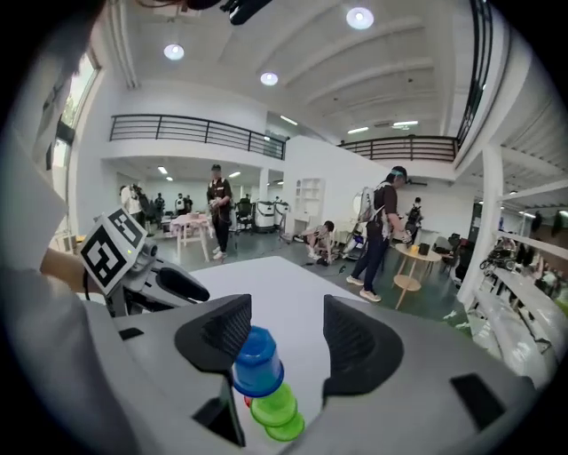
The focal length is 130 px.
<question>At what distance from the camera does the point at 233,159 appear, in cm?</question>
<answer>417.6</answer>
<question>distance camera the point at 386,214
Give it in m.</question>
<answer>1.380</answer>
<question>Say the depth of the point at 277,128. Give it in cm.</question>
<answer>585.2</answer>
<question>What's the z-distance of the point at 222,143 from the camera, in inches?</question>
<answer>153.8</answer>
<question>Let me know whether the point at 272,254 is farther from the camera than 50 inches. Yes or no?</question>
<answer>Yes</answer>
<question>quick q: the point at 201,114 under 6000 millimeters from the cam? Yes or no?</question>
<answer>Yes</answer>
